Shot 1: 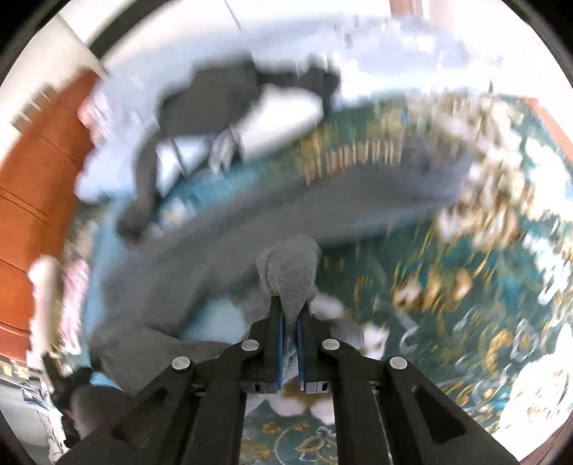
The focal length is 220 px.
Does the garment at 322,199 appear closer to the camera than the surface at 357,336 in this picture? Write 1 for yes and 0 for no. 0
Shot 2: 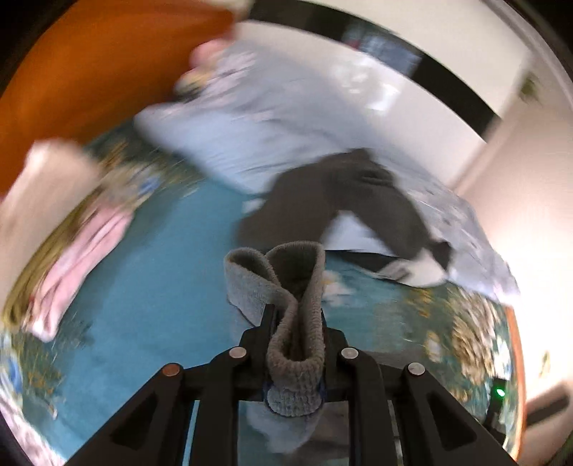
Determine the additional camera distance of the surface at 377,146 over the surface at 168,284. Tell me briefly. By about 24.2 inches.
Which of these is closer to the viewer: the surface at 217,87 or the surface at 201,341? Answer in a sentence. The surface at 201,341 is closer to the camera.
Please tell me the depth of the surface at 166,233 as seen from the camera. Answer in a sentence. It's 15.5 inches away.
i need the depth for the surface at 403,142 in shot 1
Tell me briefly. 11.8 inches.
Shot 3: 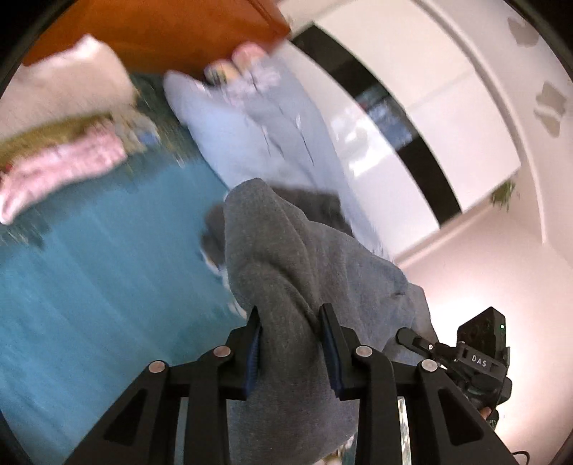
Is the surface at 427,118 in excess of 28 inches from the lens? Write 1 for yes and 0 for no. 1
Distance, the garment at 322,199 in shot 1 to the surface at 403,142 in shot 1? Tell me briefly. approx 7.0 inches
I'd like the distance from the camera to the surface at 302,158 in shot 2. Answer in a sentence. It's roughly 23.1 inches from the lens.
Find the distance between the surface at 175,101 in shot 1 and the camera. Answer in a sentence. It's roughly 14.3 inches from the lens.
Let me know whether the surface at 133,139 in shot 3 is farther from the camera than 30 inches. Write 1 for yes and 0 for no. 0
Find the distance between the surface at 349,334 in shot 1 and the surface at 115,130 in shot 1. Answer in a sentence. They're about 43.7 inches apart.
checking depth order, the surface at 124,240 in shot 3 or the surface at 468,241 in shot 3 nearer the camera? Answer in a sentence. The surface at 124,240 in shot 3 is nearer.
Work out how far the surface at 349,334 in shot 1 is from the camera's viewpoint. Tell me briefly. Estimated at 6.5 inches.
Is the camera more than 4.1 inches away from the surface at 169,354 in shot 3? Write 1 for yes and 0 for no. 1
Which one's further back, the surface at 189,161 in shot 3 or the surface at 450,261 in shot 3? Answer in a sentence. The surface at 450,261 in shot 3 is the farther one.
